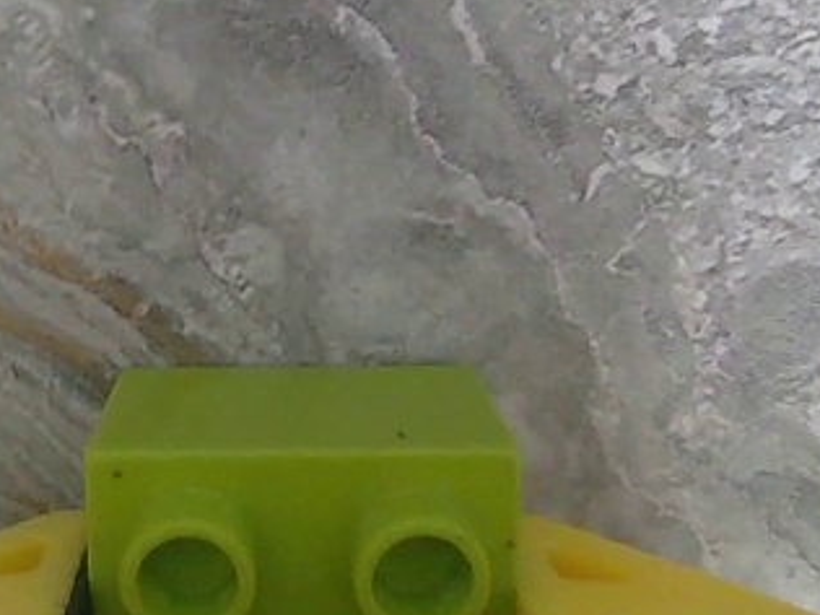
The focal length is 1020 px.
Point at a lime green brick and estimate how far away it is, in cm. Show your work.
Pixel: (304, 525)
Opposite edges: (92, 589), (515, 589)
Span in pixels = 515 - 92 = 423 px
Actual span ~ 3.1 cm
Distance = focal length * actual span / span in pixels = 1020 * 3.1 / 423 = 7.5 cm
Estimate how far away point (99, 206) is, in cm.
8.9
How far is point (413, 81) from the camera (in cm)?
8.8
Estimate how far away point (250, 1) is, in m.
0.087
